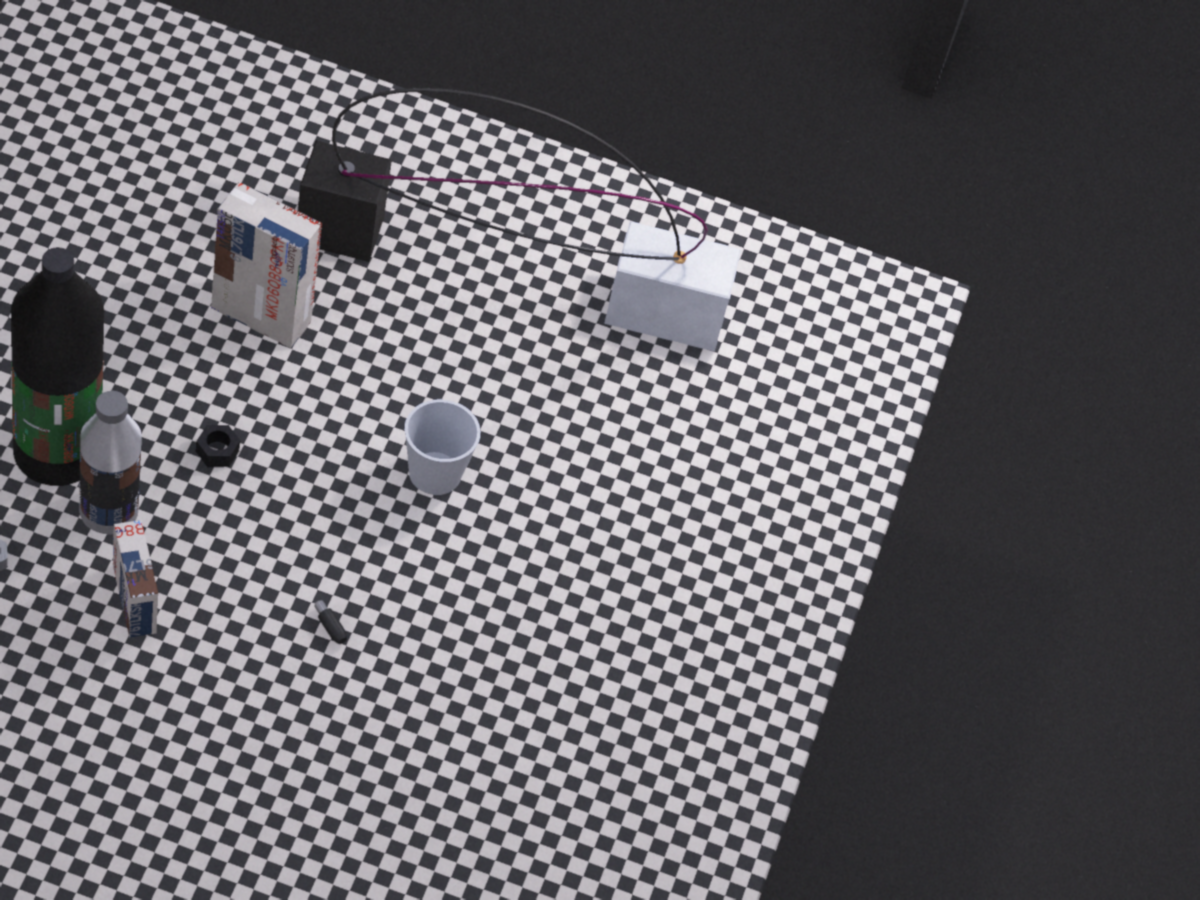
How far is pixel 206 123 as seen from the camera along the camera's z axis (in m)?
3.562

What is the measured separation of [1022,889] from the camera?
386.3 centimetres

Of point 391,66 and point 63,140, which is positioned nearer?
point 63,140

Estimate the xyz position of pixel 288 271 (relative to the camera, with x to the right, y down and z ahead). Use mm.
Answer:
(-315, -181, 3305)

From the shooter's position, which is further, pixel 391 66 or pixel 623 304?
pixel 391 66

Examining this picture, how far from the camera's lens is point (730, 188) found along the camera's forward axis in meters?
4.423

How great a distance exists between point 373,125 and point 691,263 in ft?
1.376

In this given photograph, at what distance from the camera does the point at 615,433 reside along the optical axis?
3.399 meters

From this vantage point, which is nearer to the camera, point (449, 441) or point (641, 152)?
point (449, 441)

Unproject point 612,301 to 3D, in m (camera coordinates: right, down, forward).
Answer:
(0.013, -0.157, 3.444)

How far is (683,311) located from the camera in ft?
11.263

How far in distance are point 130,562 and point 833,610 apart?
2.334 feet

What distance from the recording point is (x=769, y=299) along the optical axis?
11.579 feet

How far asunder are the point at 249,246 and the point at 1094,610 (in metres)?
1.329

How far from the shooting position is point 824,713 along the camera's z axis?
13.008ft

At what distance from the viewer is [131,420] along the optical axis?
10.314 ft

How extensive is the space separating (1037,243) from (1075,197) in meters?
0.107

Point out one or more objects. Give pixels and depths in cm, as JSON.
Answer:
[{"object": "bottle", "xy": [109, 465], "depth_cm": 314.4}, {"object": "cup", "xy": [440, 444], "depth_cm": 334.0}]
